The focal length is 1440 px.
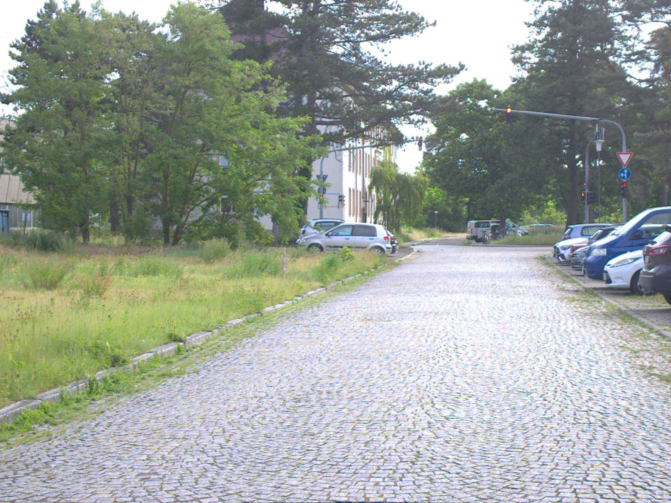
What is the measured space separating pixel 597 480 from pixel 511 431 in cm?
195

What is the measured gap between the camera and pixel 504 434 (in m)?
9.90

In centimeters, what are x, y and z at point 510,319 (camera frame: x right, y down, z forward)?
(267, 103, 2190)

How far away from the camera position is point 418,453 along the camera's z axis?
9.11m

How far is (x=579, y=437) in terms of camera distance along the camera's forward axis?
32.4 feet

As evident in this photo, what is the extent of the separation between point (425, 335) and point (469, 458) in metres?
10.3

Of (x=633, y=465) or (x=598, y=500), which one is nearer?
(x=598, y=500)

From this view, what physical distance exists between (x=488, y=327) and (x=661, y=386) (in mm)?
6989

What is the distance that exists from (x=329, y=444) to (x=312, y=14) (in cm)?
6979

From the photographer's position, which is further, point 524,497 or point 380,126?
point 380,126

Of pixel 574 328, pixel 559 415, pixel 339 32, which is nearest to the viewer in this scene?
pixel 559 415

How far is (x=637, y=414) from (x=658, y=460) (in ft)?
6.82

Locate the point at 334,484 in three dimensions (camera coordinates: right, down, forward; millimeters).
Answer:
(-3, 1321, 8199)

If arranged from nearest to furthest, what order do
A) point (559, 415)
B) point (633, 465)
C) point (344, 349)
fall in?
point (633, 465)
point (559, 415)
point (344, 349)

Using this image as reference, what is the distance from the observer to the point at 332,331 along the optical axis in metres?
20.2

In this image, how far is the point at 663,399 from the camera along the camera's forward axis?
12.1 meters

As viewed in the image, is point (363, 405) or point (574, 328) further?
point (574, 328)

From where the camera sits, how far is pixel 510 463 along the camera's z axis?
8664mm

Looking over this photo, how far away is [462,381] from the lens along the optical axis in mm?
13033

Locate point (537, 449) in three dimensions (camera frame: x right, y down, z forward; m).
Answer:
(1.30, 1.27, 9.27)

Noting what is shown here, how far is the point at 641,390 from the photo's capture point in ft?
41.6

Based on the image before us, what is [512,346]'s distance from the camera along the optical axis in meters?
16.9

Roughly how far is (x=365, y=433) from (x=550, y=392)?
2701 millimetres
